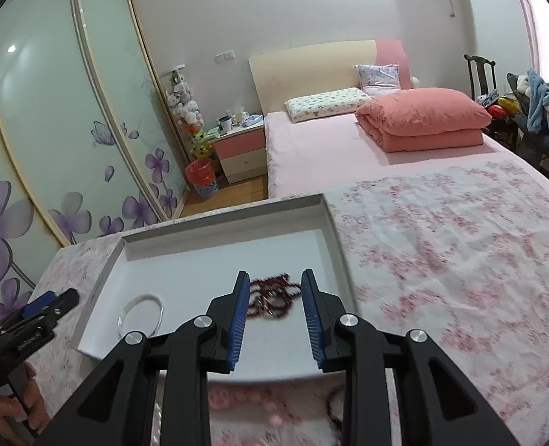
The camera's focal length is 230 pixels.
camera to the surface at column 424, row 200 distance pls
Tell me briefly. The depth is 27.3 centimetres.
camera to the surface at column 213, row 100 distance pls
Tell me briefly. The depth is 191.2 centimetres.
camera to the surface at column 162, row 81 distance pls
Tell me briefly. The depth is 166.9 centimetres.
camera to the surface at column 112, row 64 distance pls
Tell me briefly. The depth is 108.2 centimetres.
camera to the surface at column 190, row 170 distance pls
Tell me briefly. The depth is 193.7 centimetres.
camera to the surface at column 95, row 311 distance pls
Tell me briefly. The depth is 23.4 centimetres.
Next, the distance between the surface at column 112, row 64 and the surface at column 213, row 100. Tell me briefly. My estimate is 103.8 centimetres.
